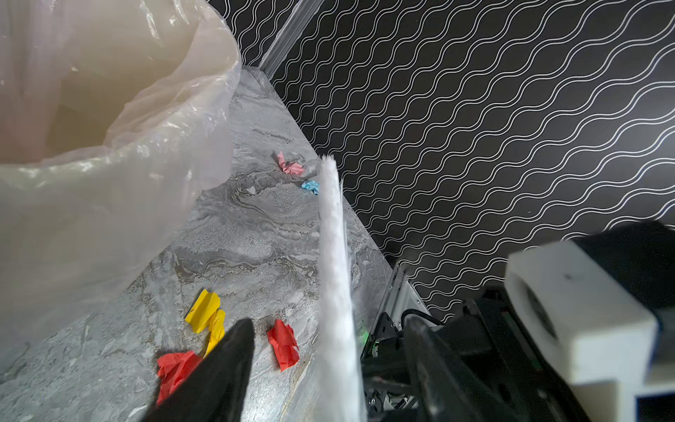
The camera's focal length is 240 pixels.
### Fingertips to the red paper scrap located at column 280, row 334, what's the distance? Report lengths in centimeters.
The red paper scrap located at column 280, row 334 lies roughly 32.1cm from the fingertips.

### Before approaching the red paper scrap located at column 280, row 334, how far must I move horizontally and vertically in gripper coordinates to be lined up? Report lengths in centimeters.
The in-plane displacement from the gripper axis to the red paper scrap located at column 280, row 334 amounts to 7.7cm to the left and 25.5cm down.

